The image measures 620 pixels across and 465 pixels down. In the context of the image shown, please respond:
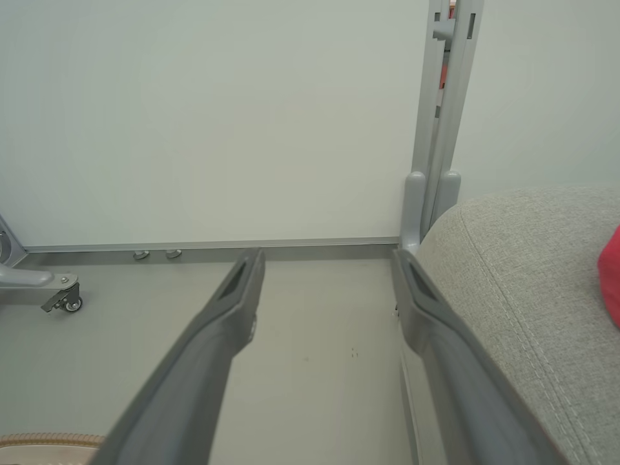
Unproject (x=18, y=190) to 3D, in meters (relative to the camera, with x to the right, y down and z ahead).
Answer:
(-0.620, -0.090, 0.662)

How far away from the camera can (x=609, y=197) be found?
0.907 ft

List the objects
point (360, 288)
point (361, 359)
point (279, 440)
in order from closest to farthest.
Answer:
point (279, 440), point (361, 359), point (360, 288)

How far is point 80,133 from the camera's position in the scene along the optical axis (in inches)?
23.02

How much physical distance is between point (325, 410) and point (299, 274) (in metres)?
0.310

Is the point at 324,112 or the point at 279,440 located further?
the point at 324,112

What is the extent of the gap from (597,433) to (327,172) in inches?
20.59

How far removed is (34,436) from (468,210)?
0.521 meters

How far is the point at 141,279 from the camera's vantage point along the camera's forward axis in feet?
2.455

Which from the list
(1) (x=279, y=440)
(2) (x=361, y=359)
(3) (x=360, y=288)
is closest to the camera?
(1) (x=279, y=440)

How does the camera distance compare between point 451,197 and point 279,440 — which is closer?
point 279,440

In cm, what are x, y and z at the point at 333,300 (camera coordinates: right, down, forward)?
(5.0, 14.1, 65.3)

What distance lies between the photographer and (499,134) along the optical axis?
0.543 m

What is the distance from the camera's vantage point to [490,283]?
24.2 centimetres

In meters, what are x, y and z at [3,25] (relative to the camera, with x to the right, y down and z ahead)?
(-0.494, -0.333, 0.483)

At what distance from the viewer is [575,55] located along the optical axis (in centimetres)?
46.3

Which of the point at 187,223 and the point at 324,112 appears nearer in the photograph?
the point at 324,112

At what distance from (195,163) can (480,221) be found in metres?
0.510

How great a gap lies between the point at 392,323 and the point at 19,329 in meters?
0.762

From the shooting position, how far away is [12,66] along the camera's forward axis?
519mm

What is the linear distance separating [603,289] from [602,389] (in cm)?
6.1

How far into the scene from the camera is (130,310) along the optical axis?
66.7 centimetres

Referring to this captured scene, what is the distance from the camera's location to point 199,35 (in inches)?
19.17
